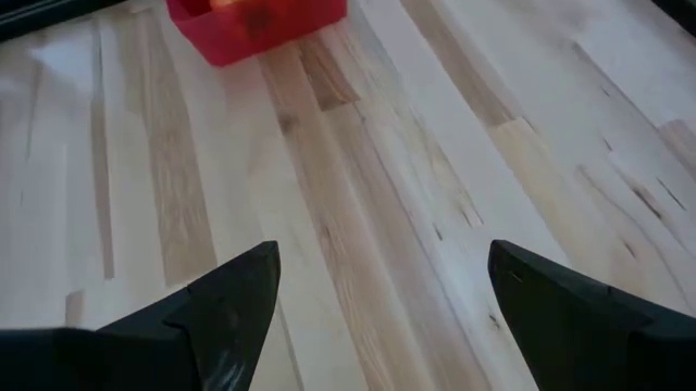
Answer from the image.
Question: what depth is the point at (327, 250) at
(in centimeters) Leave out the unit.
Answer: 29.2

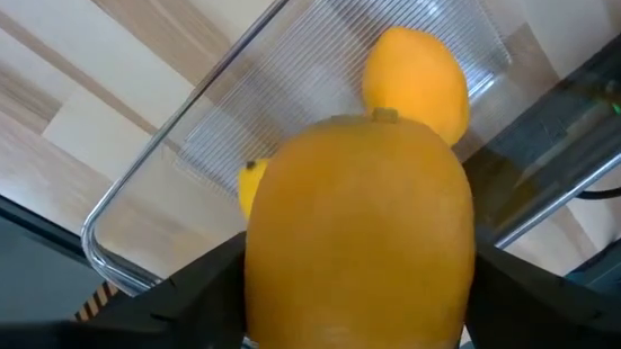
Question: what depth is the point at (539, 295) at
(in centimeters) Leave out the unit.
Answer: 6.5

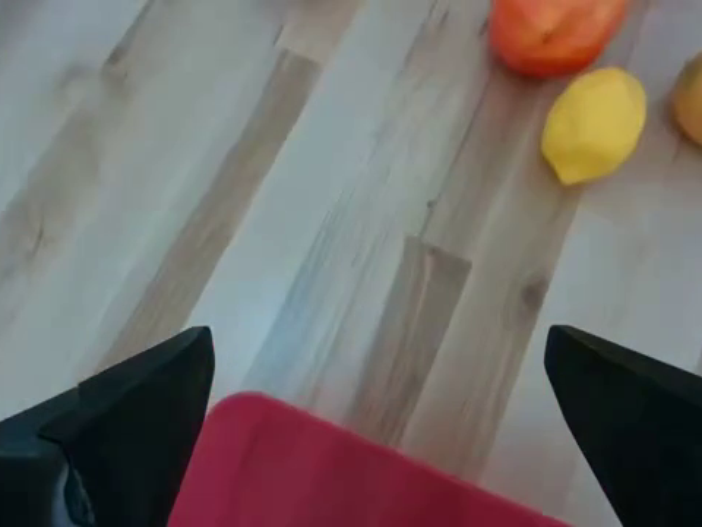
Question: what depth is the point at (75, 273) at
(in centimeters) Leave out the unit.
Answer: 26.6

